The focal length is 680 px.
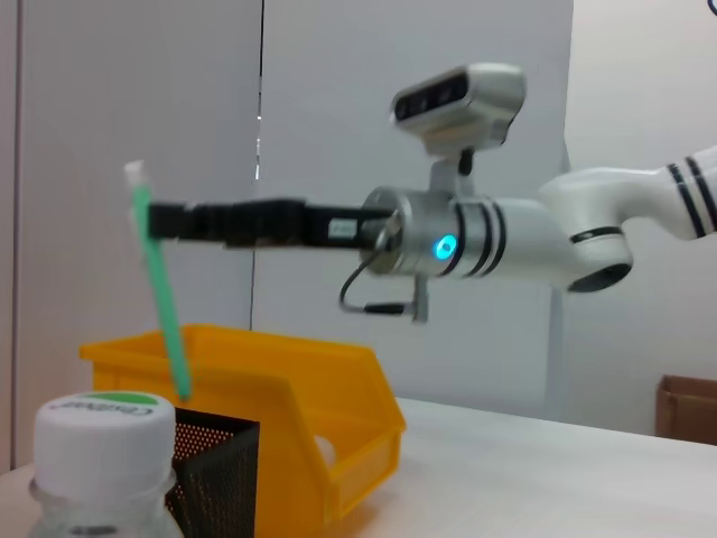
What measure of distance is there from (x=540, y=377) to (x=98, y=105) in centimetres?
58.9

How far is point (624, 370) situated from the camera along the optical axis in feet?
5.154

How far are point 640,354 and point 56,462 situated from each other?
156.5cm

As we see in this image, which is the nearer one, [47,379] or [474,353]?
[47,379]

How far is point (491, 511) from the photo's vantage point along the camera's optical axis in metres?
0.546

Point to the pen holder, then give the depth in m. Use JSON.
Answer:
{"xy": [219, 472], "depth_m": 0.345}

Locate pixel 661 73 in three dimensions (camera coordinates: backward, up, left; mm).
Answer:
(-1524, 440, -686)

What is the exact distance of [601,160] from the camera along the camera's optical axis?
1.569 m

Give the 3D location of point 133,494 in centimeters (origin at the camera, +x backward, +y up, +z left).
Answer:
(-18.5, -6.0, 5.8)

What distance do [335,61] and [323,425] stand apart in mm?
521

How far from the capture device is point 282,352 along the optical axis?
595 mm

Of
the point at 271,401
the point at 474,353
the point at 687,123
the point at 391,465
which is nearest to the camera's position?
the point at 271,401

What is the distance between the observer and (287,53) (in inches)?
36.17

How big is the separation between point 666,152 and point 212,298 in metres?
1.140

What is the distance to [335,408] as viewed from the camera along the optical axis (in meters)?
0.574

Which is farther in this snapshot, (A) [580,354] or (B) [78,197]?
(A) [580,354]

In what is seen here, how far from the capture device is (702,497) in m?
0.597

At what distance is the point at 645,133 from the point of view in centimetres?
153.6
